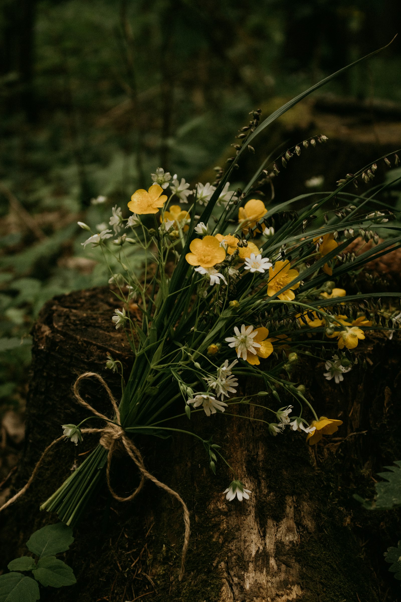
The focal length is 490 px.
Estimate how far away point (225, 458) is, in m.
0.315
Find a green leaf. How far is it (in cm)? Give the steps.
Position in the image: (50, 540)
Opposite edges: (27, 548), (71, 533)
Span in the image = sqrt((71 - 27)^2 + (548 - 533)^2) = 46 px
Physical span: about 2.9 cm
Depth = focal length * physical span / span in the image = 490 * 2.9 / 46 = 30.9 cm
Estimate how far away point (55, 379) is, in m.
0.366
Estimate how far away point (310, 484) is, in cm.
31.6
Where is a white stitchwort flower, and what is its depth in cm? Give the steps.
Position in the image: (208, 403)
Opposite edges: (188, 399), (225, 408)
Span in the image = sqrt((225 - 188)^2 + (408 - 399)^2) = 38 px
Physical span: about 2.1 cm
Depth = focal length * physical span / span in the image = 490 * 2.1 / 38 = 27.1 cm
